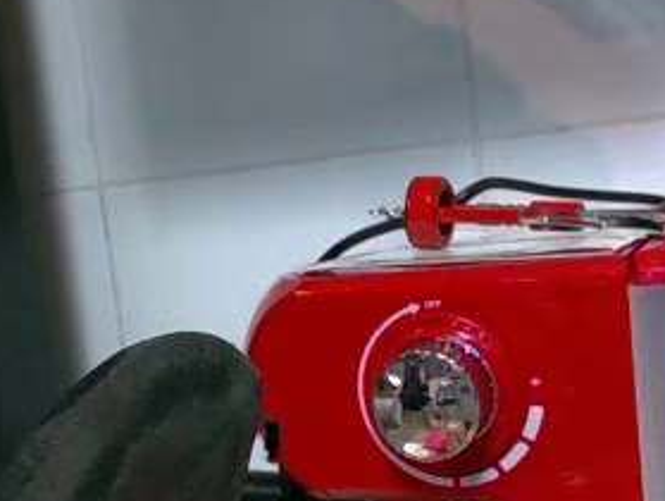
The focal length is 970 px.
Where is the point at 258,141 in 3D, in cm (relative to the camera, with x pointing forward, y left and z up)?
(64.1, 4.6, 7.0)

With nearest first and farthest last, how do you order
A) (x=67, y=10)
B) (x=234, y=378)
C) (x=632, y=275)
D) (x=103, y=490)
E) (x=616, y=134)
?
(x=103, y=490) → (x=234, y=378) → (x=632, y=275) → (x=616, y=134) → (x=67, y=10)

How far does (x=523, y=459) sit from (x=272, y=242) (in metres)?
0.332

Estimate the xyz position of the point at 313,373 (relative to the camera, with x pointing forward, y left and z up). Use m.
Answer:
(0.380, 0.007, -0.048)

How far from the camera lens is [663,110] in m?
0.518

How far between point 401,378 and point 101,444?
0.916ft

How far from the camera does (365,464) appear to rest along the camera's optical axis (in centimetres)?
37.2

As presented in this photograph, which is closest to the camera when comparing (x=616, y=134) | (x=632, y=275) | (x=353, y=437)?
(x=632, y=275)

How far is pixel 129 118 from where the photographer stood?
685 millimetres

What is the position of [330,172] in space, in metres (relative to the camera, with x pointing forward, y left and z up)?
(0.620, 0.000, 0.049)

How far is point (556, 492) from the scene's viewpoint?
337mm

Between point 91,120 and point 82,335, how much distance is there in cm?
15.2

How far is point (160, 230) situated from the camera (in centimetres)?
68.3

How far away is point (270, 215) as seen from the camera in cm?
64.3

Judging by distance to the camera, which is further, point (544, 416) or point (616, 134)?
point (616, 134)

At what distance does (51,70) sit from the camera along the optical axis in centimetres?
70.4

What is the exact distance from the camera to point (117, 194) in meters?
0.696

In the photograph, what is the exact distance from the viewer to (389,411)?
0.353 m

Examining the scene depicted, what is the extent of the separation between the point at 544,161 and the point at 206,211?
23.6 centimetres

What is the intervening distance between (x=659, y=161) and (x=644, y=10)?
0.273ft

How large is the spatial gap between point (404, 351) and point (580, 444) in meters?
0.072

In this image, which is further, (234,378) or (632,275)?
(632,275)

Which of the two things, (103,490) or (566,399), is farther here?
(566,399)
